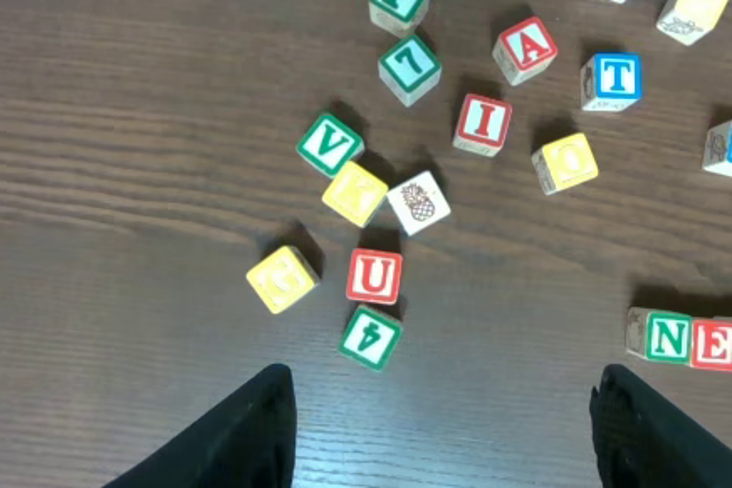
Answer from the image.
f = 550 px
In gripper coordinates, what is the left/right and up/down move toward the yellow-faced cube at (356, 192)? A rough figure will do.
You'd move 0.05 m to the left and 0.07 m down.
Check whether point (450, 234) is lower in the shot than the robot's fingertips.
No.
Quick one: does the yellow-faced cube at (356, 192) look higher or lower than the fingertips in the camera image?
In the camera image, the yellow-faced cube at (356, 192) appears higher than the fingertips.
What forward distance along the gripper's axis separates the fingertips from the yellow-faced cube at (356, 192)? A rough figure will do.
0.23 m.
